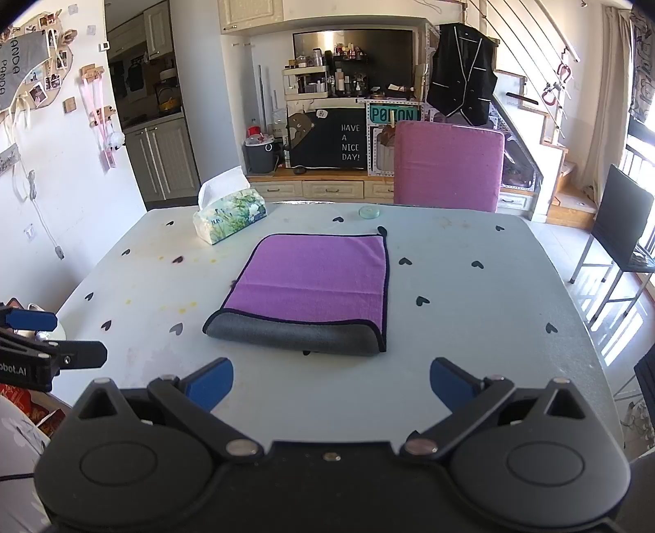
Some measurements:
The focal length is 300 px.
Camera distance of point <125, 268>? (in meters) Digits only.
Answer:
0.669
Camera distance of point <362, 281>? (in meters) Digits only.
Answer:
0.582
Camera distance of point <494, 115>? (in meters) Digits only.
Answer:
1.717
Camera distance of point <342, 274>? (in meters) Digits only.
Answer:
0.599
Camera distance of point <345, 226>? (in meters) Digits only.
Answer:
0.740
